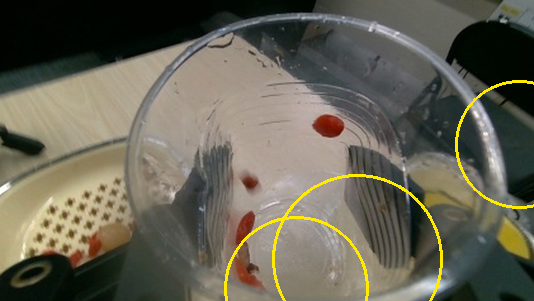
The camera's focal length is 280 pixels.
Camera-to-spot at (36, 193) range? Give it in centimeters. Approximately 21.5 centimeters
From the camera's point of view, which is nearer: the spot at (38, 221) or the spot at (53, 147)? The spot at (38, 221)
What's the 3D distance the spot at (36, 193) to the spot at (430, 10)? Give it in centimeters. Approximately 164.9 centimeters
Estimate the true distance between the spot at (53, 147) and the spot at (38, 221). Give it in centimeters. Approximately 16.1 centimeters
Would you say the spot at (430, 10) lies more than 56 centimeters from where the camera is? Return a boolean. True
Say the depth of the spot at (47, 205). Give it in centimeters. Approximately 21.9 centimeters
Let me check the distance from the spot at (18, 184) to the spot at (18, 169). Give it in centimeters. Approximately 13.6 centimeters
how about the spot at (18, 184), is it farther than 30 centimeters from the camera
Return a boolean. False
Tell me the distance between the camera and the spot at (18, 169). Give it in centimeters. Approximately 30.9 centimeters
